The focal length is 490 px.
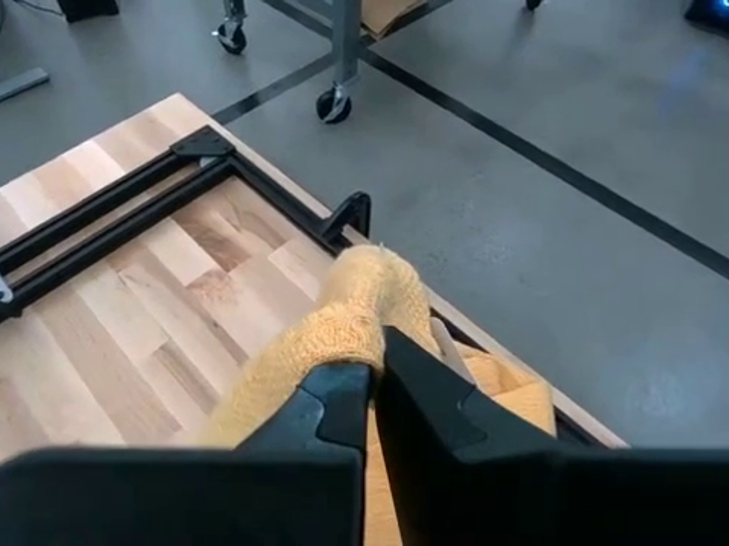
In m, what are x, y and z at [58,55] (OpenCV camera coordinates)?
(-1.286, -0.918, 1.945)

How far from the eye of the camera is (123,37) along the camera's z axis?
2.03 m

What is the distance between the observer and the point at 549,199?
1.66m

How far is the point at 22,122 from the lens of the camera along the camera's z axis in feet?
5.60

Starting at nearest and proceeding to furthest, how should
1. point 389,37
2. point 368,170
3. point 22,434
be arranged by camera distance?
point 22,434 < point 368,170 < point 389,37

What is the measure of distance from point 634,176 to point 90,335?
1779mm

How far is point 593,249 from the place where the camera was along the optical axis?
155.7 cm

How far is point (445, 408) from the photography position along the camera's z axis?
0.231 ft

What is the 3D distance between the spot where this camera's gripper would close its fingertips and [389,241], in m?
1.41

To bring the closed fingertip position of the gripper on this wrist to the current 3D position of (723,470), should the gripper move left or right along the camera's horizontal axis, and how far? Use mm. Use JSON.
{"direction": "right", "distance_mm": 24}

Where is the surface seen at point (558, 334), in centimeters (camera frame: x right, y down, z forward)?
(52.3, 16.7, 138.7)

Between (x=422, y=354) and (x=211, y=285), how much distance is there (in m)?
0.46

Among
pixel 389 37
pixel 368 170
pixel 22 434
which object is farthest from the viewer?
pixel 389 37

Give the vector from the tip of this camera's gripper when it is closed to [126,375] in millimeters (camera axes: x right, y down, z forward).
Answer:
(-230, 81, 347)

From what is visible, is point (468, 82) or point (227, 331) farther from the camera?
point (468, 82)

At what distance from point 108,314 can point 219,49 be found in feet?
6.06

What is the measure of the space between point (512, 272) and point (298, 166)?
0.78 metres

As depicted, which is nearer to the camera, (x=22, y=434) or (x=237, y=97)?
(x=22, y=434)

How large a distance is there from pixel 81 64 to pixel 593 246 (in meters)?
2.05

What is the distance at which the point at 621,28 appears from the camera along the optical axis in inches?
88.44

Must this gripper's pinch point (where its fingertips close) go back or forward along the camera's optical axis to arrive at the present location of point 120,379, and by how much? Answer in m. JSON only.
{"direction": "forward", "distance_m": 0.343}

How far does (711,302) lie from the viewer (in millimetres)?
1477

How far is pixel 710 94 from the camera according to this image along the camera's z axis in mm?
2010

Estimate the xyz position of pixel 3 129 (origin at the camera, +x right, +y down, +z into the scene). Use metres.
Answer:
(-1.322, -0.527, 1.680)

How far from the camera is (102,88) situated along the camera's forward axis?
1.83 meters

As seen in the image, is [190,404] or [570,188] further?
[570,188]

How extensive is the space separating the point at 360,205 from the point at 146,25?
2.08 m
